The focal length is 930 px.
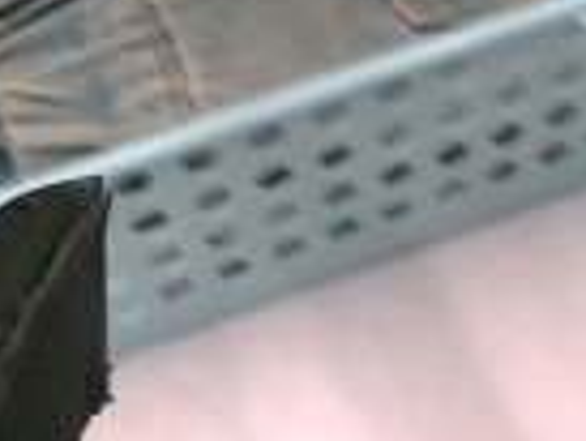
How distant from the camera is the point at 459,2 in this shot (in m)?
0.243

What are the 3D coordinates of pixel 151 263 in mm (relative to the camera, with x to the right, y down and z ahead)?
(-34, 10, 222)

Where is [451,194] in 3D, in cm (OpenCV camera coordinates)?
(4.1, -0.7, 24.3)

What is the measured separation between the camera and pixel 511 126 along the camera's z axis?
233 millimetres

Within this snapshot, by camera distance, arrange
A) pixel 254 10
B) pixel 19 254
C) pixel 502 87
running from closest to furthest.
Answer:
pixel 19 254 < pixel 502 87 < pixel 254 10

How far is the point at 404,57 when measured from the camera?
192mm

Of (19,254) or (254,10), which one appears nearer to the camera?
(19,254)

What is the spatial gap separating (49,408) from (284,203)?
0.144 metres

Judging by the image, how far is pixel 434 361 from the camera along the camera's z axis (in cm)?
24.2

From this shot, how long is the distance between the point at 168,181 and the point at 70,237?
11.5 centimetres

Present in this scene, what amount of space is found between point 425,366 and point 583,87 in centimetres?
8.0

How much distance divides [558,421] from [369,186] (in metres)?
0.073

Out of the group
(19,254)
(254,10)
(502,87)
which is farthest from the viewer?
(254,10)

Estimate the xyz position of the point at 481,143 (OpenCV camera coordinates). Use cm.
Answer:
(4.6, -1.9, 22.9)

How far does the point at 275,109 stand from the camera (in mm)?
188

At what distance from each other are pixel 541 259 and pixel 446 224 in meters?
0.027

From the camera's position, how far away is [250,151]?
20.0cm

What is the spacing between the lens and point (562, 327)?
0.244 metres

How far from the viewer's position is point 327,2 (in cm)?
23.9

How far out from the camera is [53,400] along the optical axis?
0.261 feet

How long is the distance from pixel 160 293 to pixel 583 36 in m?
0.118

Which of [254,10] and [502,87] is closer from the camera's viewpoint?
[502,87]
